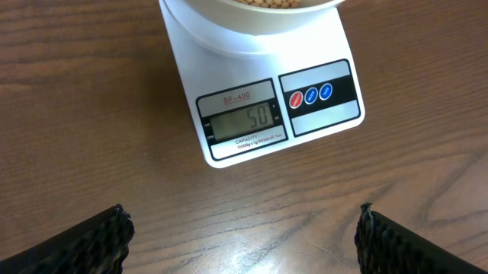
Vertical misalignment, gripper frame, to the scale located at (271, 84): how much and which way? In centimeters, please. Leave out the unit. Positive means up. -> 2.0
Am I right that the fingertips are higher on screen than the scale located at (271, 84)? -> no
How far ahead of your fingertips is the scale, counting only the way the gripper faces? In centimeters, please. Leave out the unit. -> 13.8
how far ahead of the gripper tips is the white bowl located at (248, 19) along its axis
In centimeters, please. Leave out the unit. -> 8.5
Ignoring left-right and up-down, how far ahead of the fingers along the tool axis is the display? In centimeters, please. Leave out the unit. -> 12.1
